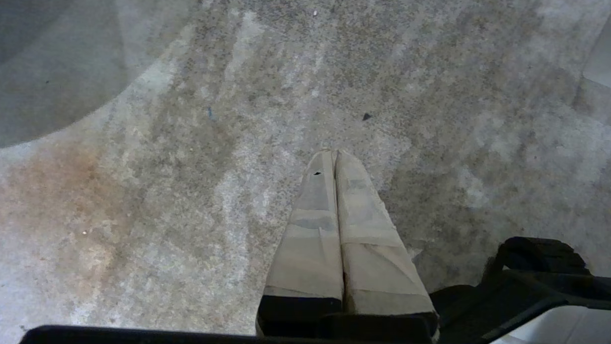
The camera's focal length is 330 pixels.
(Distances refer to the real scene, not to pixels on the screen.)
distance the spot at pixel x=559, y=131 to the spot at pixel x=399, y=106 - 25 cm
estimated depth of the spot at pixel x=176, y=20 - 50 cm
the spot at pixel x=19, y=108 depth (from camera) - 52 cm
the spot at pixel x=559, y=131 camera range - 51 cm
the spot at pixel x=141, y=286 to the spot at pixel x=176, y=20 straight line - 45 cm
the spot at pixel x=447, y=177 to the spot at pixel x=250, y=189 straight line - 32 cm
